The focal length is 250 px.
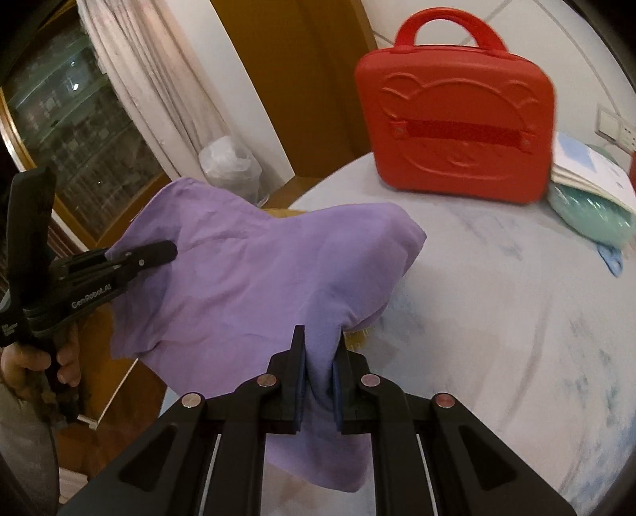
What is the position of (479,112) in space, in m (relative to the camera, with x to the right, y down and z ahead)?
(0.199, -0.191, 0.202)

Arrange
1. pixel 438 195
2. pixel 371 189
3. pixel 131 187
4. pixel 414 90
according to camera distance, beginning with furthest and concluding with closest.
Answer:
1. pixel 131 187
2. pixel 371 189
3. pixel 438 195
4. pixel 414 90

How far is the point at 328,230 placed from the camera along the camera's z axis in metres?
0.156

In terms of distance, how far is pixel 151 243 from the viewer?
0.611 feet

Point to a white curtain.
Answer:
[159, 79]

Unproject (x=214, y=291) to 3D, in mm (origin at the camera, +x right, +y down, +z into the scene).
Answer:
(-81, 19, 183)

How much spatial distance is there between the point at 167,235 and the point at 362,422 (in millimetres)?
218

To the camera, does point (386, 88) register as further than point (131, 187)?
No

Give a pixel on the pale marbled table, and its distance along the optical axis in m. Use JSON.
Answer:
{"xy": [497, 298], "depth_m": 0.227}

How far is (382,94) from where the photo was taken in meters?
0.246

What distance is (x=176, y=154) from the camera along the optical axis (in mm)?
867

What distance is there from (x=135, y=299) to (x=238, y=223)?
11.9cm

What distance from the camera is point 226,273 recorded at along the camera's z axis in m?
0.188

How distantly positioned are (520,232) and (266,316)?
35.8 centimetres

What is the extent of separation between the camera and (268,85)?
23.69 inches

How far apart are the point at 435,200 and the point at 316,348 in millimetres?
346

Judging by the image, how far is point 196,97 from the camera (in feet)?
2.949

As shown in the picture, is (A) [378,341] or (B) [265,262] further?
(A) [378,341]

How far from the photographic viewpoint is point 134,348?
6.40 inches
